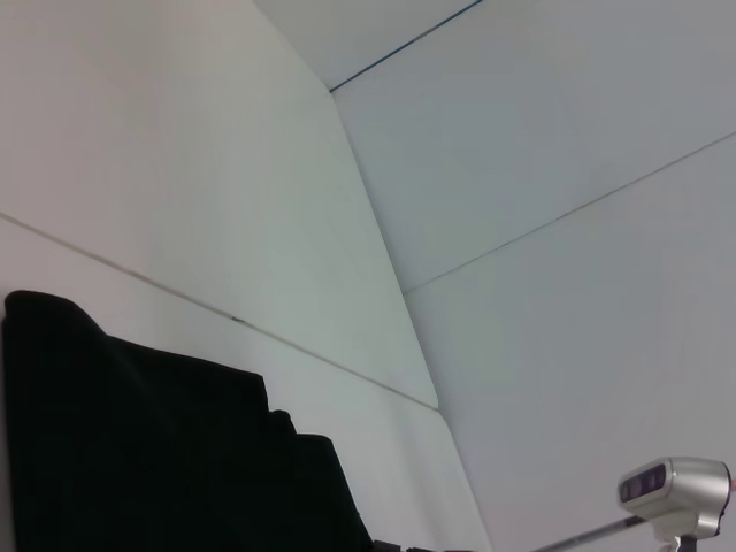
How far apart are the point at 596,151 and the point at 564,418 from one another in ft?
1.145

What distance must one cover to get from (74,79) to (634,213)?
66.6 centimetres

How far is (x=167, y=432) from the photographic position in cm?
39.2

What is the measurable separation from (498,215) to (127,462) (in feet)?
2.314

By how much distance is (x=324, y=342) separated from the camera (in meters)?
0.668

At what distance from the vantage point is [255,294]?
582 mm

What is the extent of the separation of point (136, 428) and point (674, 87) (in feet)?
2.634

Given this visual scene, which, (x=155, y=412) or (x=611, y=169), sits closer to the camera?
(x=155, y=412)

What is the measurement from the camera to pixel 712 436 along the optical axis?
0.765 meters

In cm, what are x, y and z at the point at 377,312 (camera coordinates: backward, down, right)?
(-86.0, 4.0, 2.1)

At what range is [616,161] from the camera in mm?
905

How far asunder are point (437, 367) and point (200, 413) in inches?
21.84

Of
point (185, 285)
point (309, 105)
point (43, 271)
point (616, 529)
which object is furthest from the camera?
point (309, 105)

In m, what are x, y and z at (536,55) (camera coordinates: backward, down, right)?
(-1.003, -0.319, 0.250)

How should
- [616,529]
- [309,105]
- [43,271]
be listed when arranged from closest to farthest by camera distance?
1. [43,271]
2. [616,529]
3. [309,105]

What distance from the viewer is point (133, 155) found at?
1.665ft

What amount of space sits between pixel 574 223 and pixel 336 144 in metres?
0.365

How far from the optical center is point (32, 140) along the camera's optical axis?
41.2cm

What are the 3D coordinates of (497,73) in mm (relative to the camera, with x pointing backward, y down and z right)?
(-1028, -302, 200)

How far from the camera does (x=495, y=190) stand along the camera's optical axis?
3.205 ft

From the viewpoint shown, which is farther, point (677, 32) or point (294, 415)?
point (677, 32)

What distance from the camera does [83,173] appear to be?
17.41 inches

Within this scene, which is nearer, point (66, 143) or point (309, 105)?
point (66, 143)
